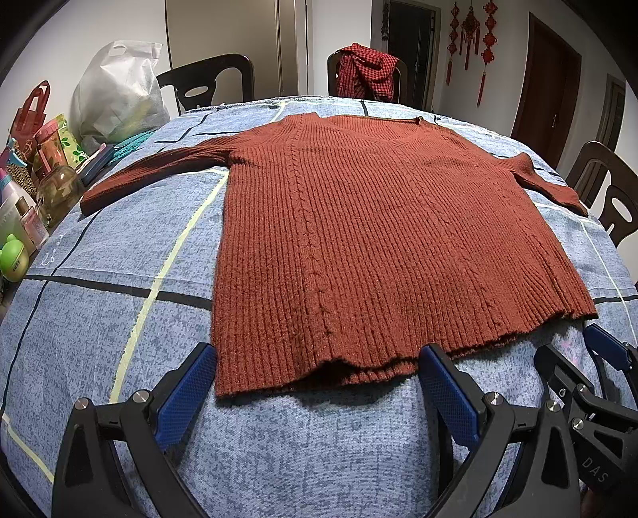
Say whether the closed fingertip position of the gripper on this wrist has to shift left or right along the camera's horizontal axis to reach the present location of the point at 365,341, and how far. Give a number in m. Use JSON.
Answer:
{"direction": "right", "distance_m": 0.022}

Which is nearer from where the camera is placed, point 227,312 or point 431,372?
point 431,372

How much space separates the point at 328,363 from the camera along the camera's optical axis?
0.331ft

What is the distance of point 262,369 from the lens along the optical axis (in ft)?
0.34

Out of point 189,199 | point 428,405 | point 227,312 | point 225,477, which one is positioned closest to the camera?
point 225,477

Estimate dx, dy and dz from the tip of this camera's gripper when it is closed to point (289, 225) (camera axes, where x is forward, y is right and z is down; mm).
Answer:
(32, -17, -68)

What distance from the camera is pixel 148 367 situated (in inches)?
4.01

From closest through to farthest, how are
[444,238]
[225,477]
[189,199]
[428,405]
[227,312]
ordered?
[225,477], [428,405], [227,312], [444,238], [189,199]

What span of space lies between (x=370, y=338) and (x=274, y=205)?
122 mm

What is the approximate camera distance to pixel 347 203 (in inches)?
7.10

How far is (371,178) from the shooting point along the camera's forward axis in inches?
8.11

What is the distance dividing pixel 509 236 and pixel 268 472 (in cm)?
23.0

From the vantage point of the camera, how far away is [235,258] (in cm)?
14.3

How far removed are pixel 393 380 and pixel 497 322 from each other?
0.07 metres

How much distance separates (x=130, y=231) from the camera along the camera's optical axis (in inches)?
6.80

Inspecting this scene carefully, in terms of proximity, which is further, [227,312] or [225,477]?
[227,312]

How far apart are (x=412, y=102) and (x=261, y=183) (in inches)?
150.78

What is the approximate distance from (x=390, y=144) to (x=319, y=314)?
0.846 ft

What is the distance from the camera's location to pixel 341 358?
0.09 m

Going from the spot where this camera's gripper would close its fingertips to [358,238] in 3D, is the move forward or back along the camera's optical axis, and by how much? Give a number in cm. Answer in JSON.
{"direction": "forward", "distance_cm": 2.3}

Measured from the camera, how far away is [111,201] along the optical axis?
8.23 inches

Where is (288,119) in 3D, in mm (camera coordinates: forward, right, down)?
(318, -40, -236)

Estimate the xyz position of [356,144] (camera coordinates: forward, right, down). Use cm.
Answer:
(26.2, 5.0, -15.7)

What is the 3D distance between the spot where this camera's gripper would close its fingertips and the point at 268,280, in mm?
40

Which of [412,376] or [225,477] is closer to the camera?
[225,477]

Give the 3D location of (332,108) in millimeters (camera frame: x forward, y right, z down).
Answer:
(382, 33, -311)

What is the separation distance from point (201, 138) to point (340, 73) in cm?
94.1
